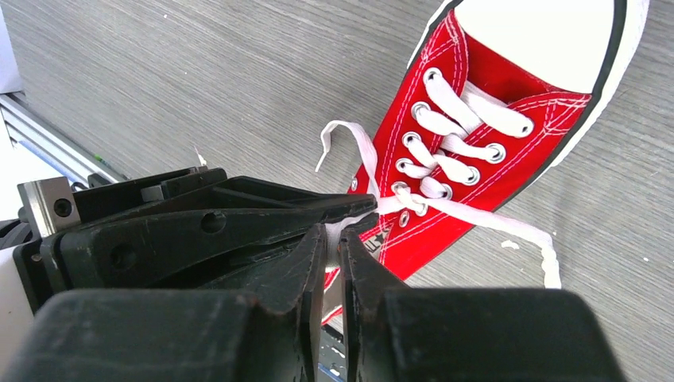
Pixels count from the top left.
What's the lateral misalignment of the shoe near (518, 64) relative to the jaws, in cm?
right by 7.8
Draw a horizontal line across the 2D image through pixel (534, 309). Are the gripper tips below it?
no
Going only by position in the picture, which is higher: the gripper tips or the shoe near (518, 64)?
the shoe near (518, 64)
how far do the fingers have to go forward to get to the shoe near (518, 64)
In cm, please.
5.0
